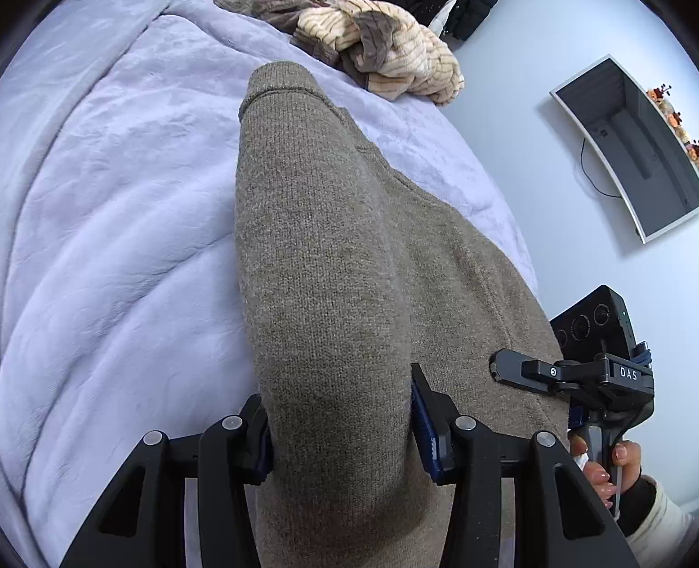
1. What depth would a depth sensor at the camera report for the point at (329, 406)? In centimeters, please. Tell me briefly.
Approximately 7.5 centimeters.
2. Guess how far the point at (315, 460) is from the lens. In centimeters, please. Tell me briefly.
Its depth is about 7.2 centimeters.
3. Taking depth into account, what's the distance between the point at (338, 260) and the point at (147, 381)? In centimeters, please. Tell me briefly.
That's roughly 12.3 centimeters.
